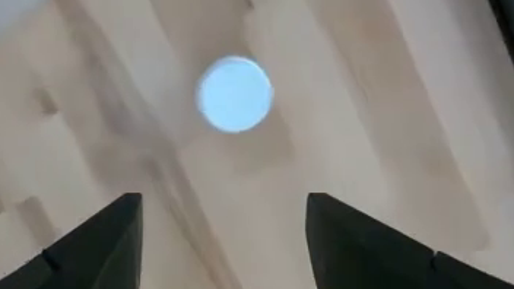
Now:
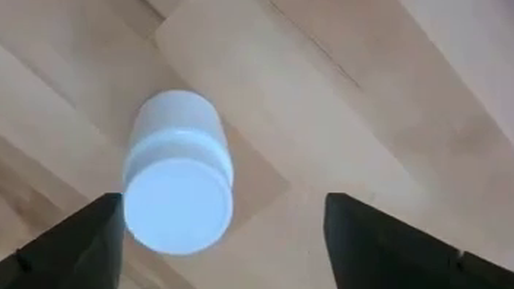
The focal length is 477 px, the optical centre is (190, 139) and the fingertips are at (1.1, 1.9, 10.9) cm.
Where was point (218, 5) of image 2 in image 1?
[291, 12]
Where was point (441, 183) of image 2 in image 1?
[407, 193]
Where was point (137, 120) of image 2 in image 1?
[213, 66]
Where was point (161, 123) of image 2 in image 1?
[225, 71]
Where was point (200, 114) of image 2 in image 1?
[253, 73]
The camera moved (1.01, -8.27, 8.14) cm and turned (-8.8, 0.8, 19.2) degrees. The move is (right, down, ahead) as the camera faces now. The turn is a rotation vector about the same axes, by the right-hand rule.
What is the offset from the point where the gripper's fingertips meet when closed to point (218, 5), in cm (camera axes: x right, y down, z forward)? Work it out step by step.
Same point in image 1: (291, 12)
Lens distortion: small
Without the rotation = (291, 12) rotated by (8.8, -0.8, -19.2) degrees = (227, -96)
Disparity in y = -96 - 5 = -101 px
Pixels from centre = -96 - 139 = -235 px
Depth = (focal length × move down - pixels from centre × move ahead) / disparity = (477 × (-8.27) - (-235) × 8.14) / (-101) = (-3944.79 - (-1912.9)) / (-101) = -2031.89 / (-101) = 20.1 cm
Right of the camera = (x - centre x) × depth / focal length = (218 - 190) × 20.1 / 477 = 1.2 cm
Down from the camera = (y - centre y) × depth / focal length = (5 - 139) × 20.1 / 477 = -5.6 cm
From the fingertips = (right, down, depth) - fingertips = (1.2, -5.6, 20.1) - (1.1, 1.9, 10.9) = (0.1, -7.5, 9.2) cm
Would the fingertips close on that exact spot? no
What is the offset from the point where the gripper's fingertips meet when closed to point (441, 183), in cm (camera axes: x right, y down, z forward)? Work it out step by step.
Same point in image 1: (407, 193)
Lens distortion: small
Without the rotation = (407, 193) rotated by (8.8, -0.8, -19.2) degrees = (394, 48)
Disparity in y = 48 - 183 = -135 px
Pixels from centre = 48 - 139 = -91 px
Depth = (focal length × move down - pixels from centre × move ahead) / disparity = (477 × (-8.27) - (-91) × 8.14) / (-135) = (-3944.79 - (-740.74)) / (-135) = -3204.05 / (-135) = 23.7 cm
Right of the camera = (x - centre x) × depth / focal length = (441 - 190) × 23.7 / 477 = 12.5 cm
Down from the camera = (y - centre y) × depth / focal length = (183 - 139) × 23.7 / 477 = 2.2 cm
From the fingertips = (right, down, depth) - fingertips = (12.5, 2.2, 23.7) - (1.1, 1.9, 10.9) = (11.4, 0.3, 12.8) cm
Would the fingertips close on that exact spot? no
